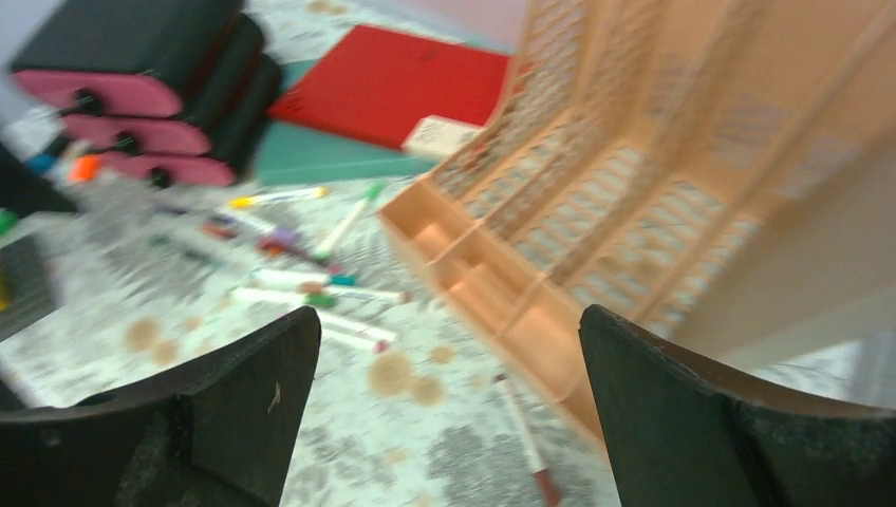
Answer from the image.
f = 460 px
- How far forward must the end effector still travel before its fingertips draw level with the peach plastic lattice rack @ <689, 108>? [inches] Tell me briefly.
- Approximately 13.4 inches.
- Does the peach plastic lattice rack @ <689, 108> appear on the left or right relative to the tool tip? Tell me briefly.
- I'd say right.
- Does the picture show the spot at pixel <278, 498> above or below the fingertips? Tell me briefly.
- In the picture, the spot at pixel <278, 498> is below the fingertips.
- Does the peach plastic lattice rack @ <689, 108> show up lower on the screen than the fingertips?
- No.
